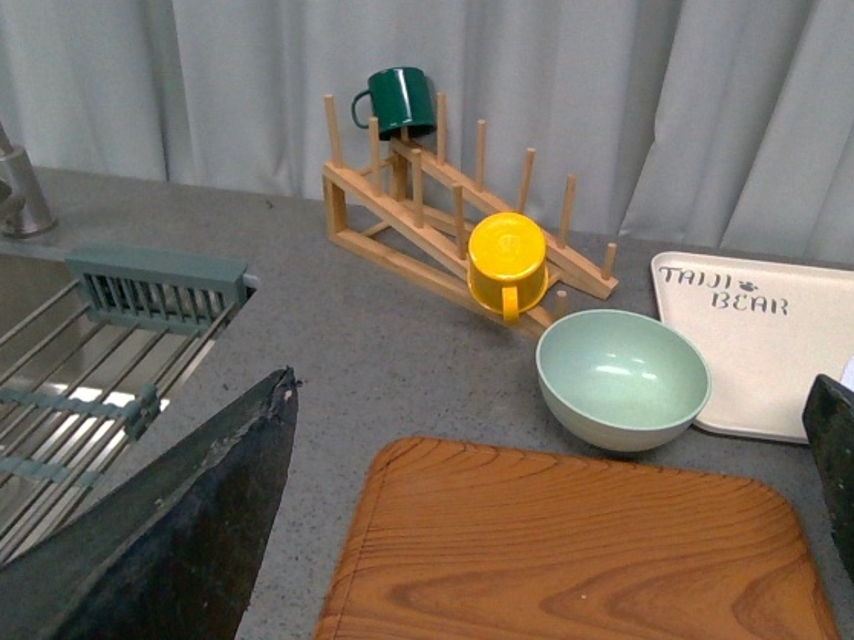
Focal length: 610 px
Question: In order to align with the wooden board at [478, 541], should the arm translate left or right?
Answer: left

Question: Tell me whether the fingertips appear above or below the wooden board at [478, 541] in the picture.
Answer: above

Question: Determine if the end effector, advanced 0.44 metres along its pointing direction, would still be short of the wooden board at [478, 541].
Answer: no

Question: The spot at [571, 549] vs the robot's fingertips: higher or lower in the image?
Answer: lower

